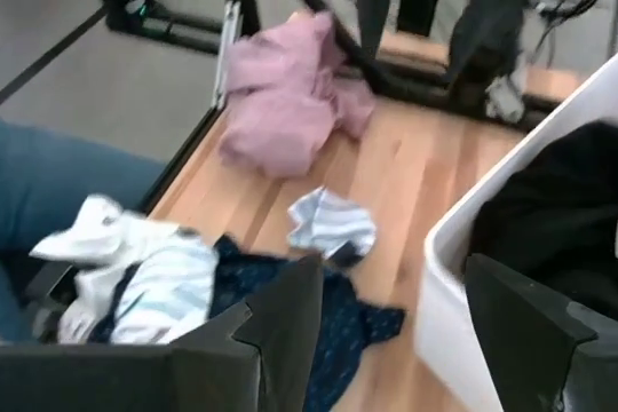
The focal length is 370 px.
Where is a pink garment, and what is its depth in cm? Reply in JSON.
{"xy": [292, 102], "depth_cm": 44.9}
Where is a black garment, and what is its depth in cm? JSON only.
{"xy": [544, 229], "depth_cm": 24.4}
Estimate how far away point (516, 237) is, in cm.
24.8
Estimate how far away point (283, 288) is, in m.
0.081
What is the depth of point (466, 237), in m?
0.291
